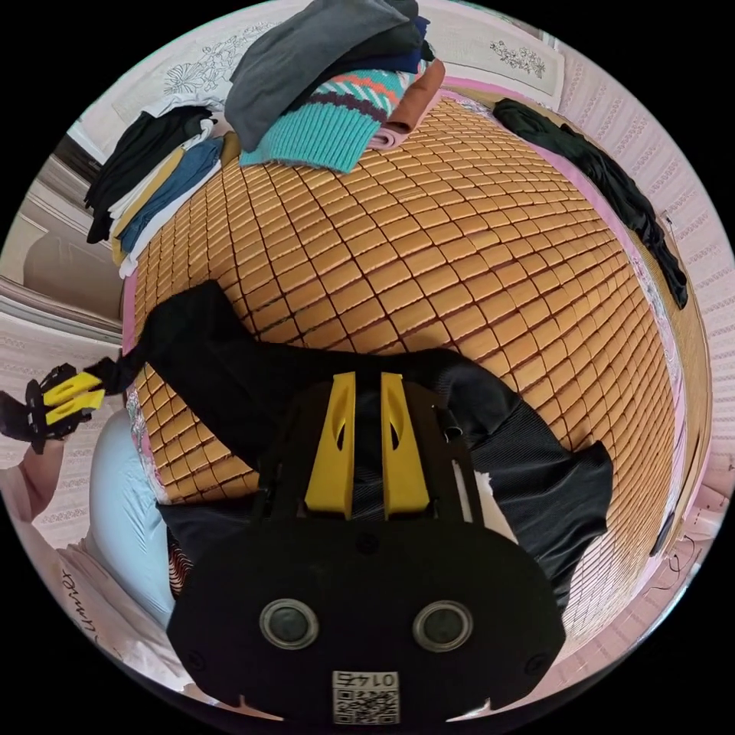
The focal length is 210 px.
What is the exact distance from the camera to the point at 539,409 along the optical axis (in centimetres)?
15.1

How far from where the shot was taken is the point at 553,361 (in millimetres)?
154

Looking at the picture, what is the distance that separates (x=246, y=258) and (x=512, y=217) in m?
0.31

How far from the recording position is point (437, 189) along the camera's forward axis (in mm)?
184

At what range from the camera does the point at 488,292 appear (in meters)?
0.17

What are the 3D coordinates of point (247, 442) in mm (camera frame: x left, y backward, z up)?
(107, -166, -60)

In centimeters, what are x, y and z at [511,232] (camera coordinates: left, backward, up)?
(-15.5, -17.2, 15.6)

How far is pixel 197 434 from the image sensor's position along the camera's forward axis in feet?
0.59

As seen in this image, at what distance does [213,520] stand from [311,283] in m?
0.27

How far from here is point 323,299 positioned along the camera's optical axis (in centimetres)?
18.0

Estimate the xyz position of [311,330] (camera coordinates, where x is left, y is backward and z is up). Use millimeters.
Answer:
(50, -177, 38)

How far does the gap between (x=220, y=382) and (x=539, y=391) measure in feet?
0.96

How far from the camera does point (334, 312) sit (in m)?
0.18

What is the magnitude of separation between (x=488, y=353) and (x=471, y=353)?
0.02m

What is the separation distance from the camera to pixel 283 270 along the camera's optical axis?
18.8 cm

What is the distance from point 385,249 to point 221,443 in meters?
0.25

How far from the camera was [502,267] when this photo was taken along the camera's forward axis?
0.551 feet

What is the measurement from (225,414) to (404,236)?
0.787ft
